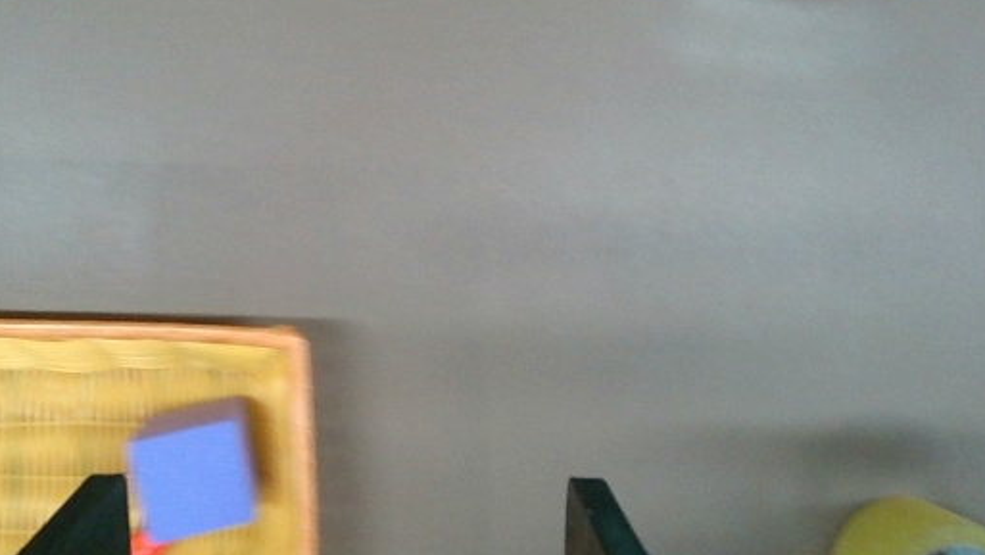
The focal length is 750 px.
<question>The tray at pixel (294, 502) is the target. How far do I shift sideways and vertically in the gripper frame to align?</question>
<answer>The alignment correction needed for the tray at pixel (294, 502) in the gripper's frame is 4.8 centimeters to the left and 11.3 centimeters down.</answer>
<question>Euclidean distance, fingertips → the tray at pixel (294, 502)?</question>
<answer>28.5 centimeters.</answer>
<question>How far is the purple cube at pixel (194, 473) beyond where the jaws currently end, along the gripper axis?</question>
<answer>That'd be 24.4 centimeters.</answer>
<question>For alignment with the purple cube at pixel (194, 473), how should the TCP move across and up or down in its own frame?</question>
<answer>It's 10.2 centimeters to the left and 9.0 centimeters down.</answer>
